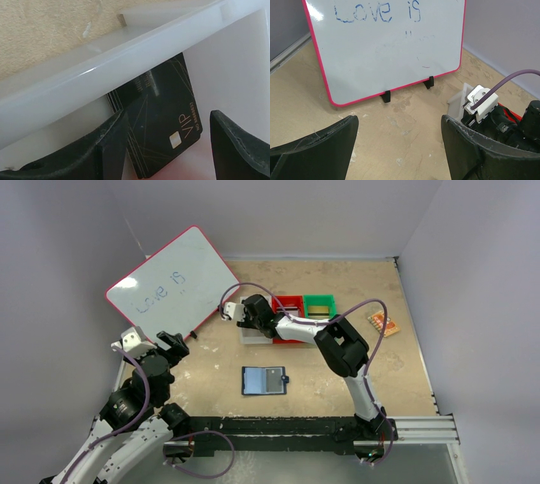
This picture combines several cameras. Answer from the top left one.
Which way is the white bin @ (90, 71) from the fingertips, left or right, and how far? Left 2.1 cm
